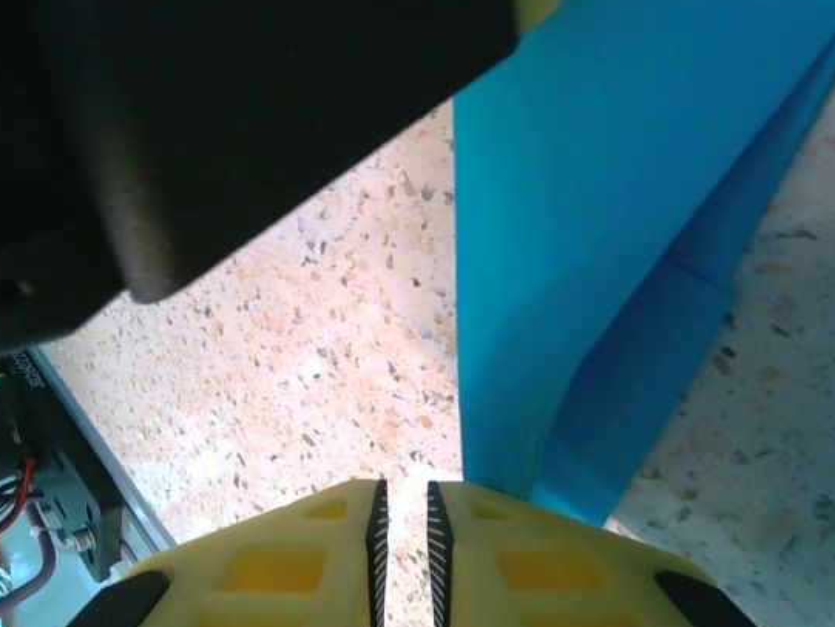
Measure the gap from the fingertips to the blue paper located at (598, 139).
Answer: approximately 6.1 cm
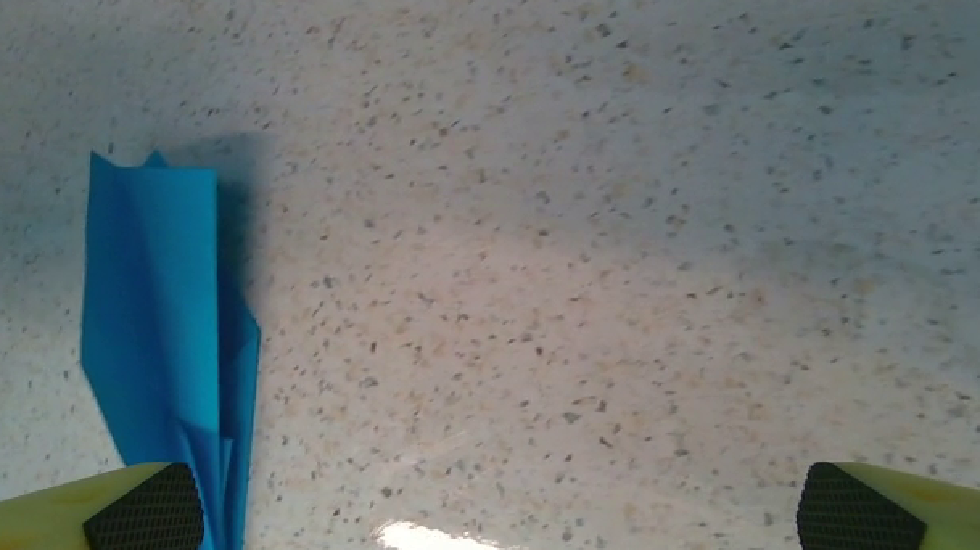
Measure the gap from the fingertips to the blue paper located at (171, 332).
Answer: approximately 17.5 cm
